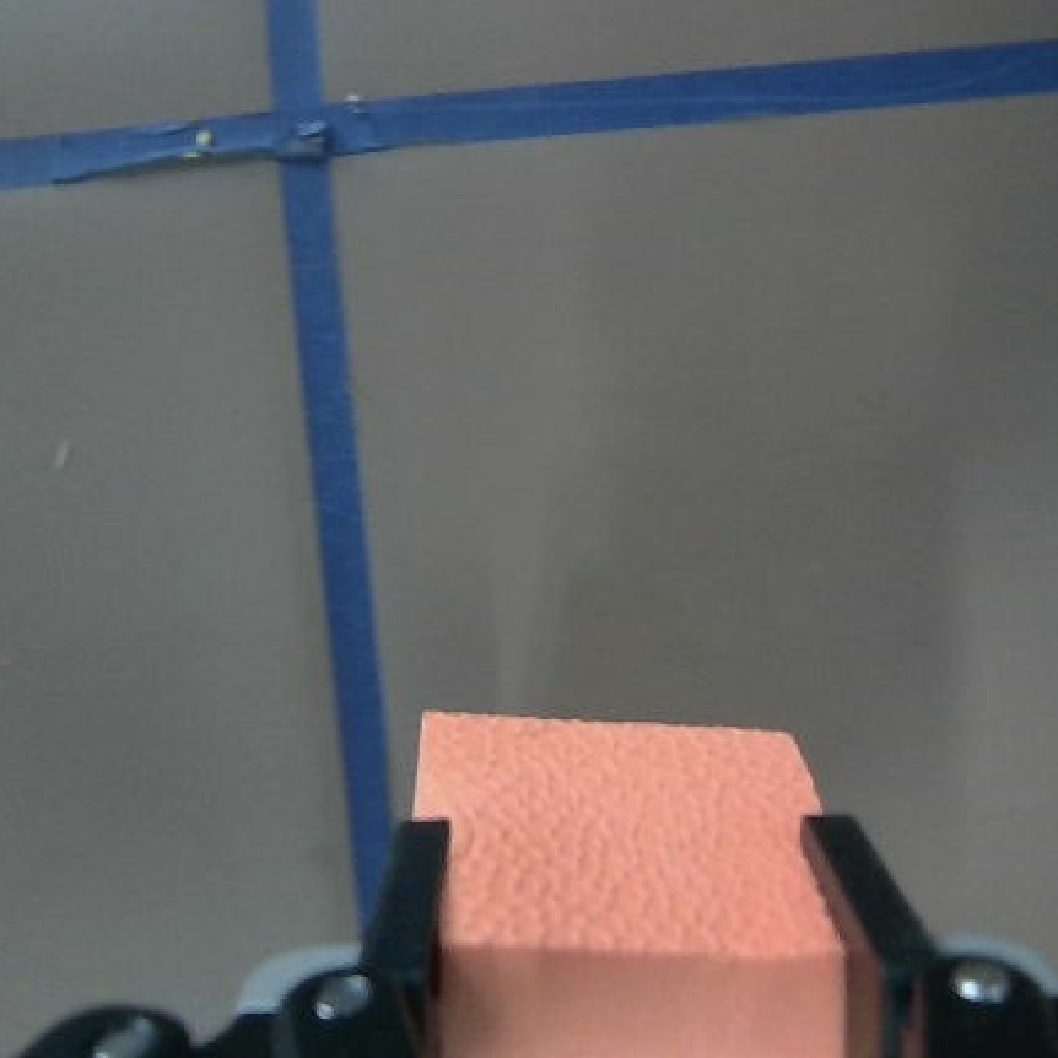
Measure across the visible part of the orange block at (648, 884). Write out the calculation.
Physical size ≈ 4.5 cm
Edge pixels: (447, 884), (813, 884)
Size in the image = 813 − 447 = 366 px
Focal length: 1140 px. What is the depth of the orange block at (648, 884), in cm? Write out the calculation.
Depth = focal length × physical size / size in the image = 1140 × 4.5 / 366 = 14.0 cm
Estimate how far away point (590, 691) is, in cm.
23.4
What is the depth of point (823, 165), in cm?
22.5
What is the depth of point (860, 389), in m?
0.228
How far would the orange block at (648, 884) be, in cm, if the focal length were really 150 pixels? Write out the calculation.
Depth = focal length × physical size / size in the image = 150 × 4.5 / 366 = 1.8 cm
